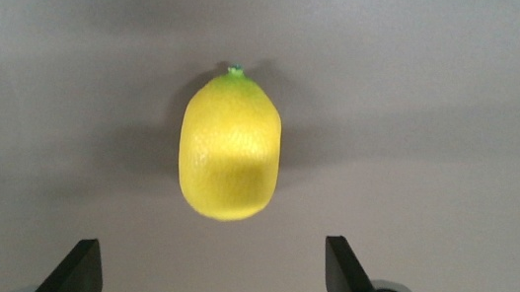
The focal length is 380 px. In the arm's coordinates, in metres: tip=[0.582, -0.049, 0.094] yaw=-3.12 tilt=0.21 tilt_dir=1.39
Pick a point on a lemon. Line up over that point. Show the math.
Lemon: at (231, 123)
Where the gripper would land: (220, 193)
Error right in the image ≈ 0.006 m
Error up in the image ≈ 0.037 m
Image right, in the arm's axes = (cos(yaw), sin(yaw)) = (cos(-3.12), sin(-3.12)) = (-1.000, -0.022)
Image up, in the arm's axes = (-sin(yaw), cos(yaw)) = (0.022, -1.000)
Move = error right × image right + error up × image up = 0.006 × (-1.000, -0.022) + 0.037 × (0.022, -1.000) = (-0.005, -0.037) m
Goal = tip + move = (0.582, -0.049) + (-0.005, -0.037) = (0.577, -0.086) m
Length of the move = √((-0.005)² + (-0.037)²) = 0.037 m
Already lined up (within 0.02 m)? 0.037 ≥ 0.02, so no
